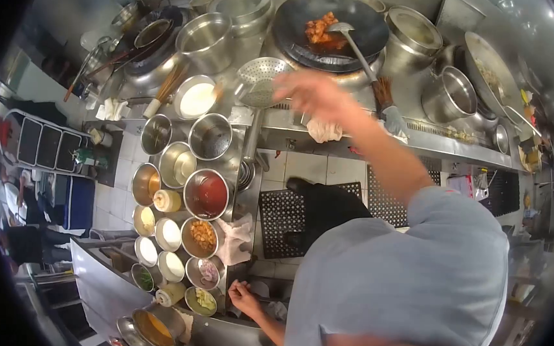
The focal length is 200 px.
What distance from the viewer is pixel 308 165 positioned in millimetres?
1395

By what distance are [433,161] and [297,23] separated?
159.6 centimetres

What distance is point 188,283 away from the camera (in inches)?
24.54

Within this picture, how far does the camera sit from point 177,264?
0.58 metres

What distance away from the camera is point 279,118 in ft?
2.19

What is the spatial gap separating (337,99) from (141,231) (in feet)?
2.56

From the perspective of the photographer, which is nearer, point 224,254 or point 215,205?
point 224,254

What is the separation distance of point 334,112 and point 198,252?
2.080 ft

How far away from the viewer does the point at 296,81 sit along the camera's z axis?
0.31 metres

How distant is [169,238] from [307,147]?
0.99 meters

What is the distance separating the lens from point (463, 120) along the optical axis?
65.5 cm

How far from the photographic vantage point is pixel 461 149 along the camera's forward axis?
59.6 centimetres

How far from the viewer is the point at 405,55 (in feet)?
2.29

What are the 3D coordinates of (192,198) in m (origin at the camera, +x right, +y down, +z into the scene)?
(-0.286, 0.088, 0.628)

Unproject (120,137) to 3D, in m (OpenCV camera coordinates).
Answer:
(-1.554, -0.309, 1.482)

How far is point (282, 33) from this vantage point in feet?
2.08

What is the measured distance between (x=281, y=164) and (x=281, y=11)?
987 mm

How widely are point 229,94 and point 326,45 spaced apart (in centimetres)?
43.4

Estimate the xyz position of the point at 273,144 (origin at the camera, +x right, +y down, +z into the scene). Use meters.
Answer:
(-0.021, -0.192, 1.341)
